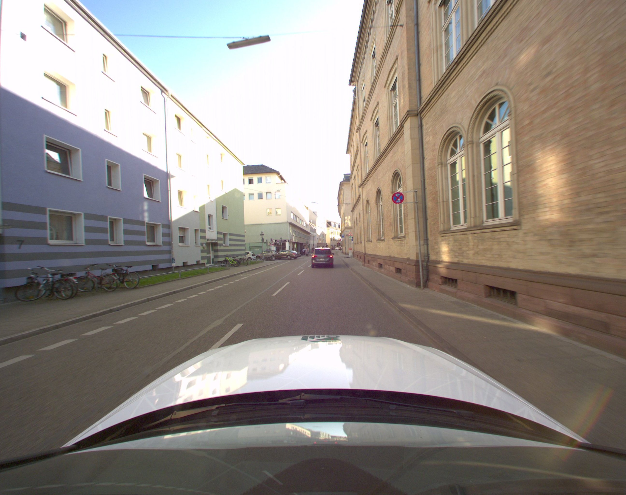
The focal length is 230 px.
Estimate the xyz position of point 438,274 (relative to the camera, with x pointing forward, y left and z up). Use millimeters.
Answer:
(7155, -3692, -859)

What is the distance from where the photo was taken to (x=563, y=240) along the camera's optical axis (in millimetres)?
3537

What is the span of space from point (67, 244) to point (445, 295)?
14.1 metres

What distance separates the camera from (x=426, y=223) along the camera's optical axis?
26.0 ft

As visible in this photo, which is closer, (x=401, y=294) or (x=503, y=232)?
(x=503, y=232)

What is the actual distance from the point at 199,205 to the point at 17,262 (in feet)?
39.2

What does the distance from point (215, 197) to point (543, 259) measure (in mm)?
23125

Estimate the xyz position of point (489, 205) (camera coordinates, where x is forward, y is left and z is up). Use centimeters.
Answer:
(558, -410, 96)

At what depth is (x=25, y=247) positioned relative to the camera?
822 centimetres

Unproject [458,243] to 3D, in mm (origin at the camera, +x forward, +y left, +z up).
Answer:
(6222, -3733, 72)

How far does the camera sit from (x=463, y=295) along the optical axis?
585cm

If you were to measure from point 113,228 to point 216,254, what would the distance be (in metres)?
10.4

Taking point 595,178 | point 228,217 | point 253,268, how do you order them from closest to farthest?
point 595,178
point 253,268
point 228,217

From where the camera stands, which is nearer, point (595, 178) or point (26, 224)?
point (595, 178)

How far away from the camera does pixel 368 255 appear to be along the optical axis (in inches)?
623

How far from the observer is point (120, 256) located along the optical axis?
39.0ft

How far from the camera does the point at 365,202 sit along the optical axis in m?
16.5

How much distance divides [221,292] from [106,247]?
7.12 m

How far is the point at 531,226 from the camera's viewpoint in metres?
4.04

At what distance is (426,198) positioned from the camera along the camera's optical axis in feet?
26.0

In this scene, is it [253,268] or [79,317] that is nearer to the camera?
[79,317]

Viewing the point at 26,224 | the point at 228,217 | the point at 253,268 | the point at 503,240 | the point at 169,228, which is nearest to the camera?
the point at 503,240

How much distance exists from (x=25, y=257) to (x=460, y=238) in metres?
14.1
